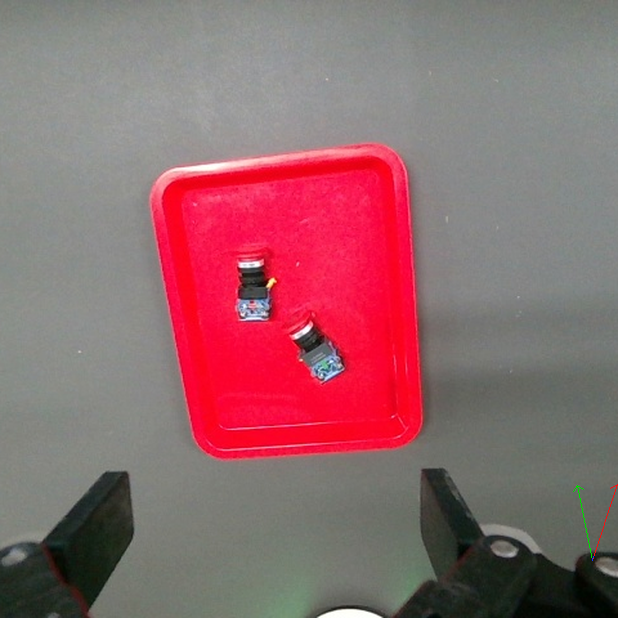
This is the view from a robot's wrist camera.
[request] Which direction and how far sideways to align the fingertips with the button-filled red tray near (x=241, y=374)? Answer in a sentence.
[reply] Laterally, the button-filled red tray near (x=241, y=374) lies away from the gripper tips by 70 millimeters to the left.
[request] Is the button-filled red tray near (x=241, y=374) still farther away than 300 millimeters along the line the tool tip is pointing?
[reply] yes
